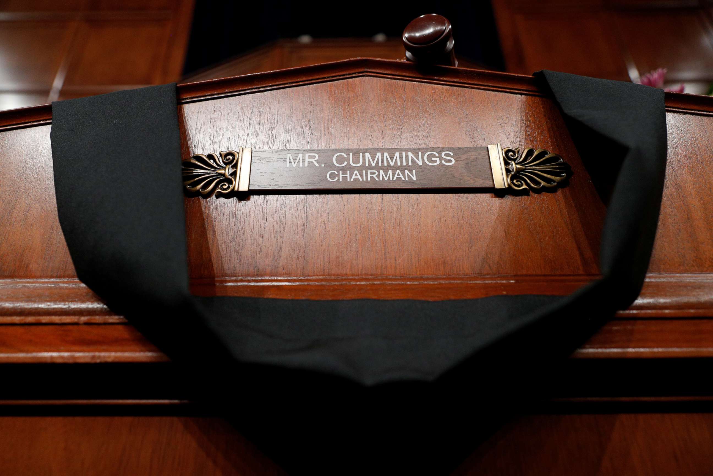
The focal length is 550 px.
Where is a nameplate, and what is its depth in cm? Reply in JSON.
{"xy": [371, 170], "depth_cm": 55.0}
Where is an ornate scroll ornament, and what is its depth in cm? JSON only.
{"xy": [533, 168], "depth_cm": 55.2}
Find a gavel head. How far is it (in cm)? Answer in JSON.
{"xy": [430, 40], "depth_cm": 62.0}
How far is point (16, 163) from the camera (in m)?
0.591
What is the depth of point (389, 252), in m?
0.513
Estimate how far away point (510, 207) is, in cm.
53.6
